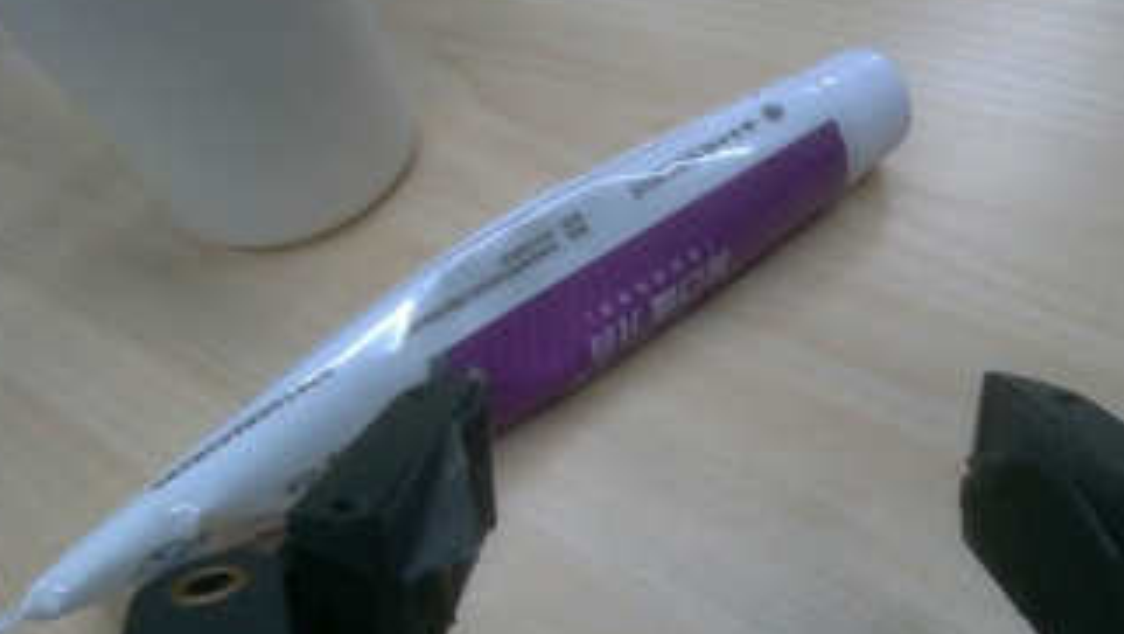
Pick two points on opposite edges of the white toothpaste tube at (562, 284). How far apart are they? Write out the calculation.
Actual size ≈ 19.3 cm
Edges: (28, 619), (898, 75)
Size in pixels = √((898 - 28)² + (619 - 75)²) = 1026 px
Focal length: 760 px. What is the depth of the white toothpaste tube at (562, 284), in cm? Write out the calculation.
Depth = focal length × actual size / size in pixels = 760 × 19.3 / 1026 = 14.3 cm
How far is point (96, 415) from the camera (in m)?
0.177
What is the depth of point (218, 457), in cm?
12.8
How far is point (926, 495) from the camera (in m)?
0.142
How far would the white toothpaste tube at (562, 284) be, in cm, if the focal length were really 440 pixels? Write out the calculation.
Depth = focal length × actual size / size in pixels = 440 × 19.3 / 1026 = 8.3 cm
